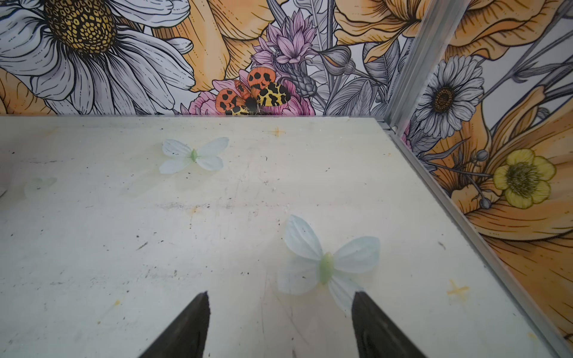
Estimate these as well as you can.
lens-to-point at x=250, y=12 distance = 0.32 m
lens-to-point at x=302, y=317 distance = 0.17 m
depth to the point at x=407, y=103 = 0.41 m
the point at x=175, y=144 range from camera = 0.32 m
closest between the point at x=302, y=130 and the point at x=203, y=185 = the point at x=203, y=185
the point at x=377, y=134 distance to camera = 0.37 m
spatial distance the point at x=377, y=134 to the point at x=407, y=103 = 0.12 m
